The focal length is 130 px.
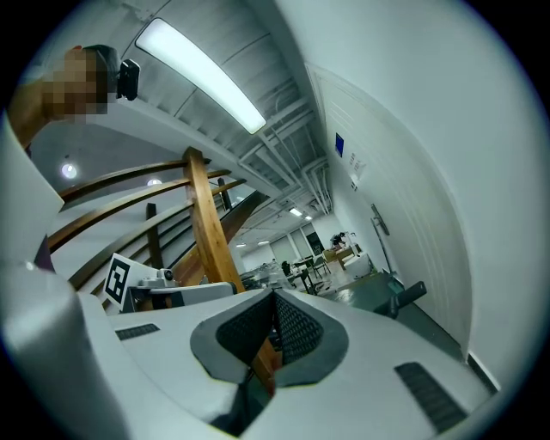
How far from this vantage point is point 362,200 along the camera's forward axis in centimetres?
149.4

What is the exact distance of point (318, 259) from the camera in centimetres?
445.7

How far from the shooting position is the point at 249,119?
100.8 cm

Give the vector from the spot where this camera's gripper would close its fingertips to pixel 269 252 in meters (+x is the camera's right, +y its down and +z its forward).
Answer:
(-0.266, 1.121, 4.954)

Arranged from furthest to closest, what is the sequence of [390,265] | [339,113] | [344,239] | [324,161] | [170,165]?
1. [344,239]
2. [324,161]
3. [390,265]
4. [170,165]
5. [339,113]

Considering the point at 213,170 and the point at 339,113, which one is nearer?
the point at 339,113

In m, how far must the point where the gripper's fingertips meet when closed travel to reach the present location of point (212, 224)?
0.908

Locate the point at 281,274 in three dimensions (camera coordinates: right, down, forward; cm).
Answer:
(6.4, 65.4, 156.9)

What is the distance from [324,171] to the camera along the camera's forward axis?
2.464 meters

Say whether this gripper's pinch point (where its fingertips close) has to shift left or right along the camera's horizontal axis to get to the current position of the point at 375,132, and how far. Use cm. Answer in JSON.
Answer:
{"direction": "right", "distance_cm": 58.4}

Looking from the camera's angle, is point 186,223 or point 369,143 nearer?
point 369,143

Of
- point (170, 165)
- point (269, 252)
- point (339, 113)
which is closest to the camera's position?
point (339, 113)

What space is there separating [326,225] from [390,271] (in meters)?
3.252

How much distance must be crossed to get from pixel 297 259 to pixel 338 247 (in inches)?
60.80

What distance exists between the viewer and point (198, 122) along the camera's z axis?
1064 millimetres

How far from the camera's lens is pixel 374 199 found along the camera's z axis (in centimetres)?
105.2

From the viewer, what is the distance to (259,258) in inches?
197.46

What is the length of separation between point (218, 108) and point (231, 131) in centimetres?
34.0

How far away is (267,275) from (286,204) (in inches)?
106.04

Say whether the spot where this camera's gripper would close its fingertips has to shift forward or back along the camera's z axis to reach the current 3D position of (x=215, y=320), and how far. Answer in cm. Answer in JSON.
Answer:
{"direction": "back", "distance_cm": 4.6}

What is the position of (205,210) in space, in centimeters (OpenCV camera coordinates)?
(-52.4, -9.3, 89.6)

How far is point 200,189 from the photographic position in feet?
3.090

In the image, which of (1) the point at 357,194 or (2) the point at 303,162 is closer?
(1) the point at 357,194

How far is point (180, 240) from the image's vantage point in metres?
1.953

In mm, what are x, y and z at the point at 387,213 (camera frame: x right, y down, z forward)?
(951, -78, 918)

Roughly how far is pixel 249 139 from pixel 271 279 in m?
1.797

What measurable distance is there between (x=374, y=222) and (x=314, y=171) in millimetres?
1455
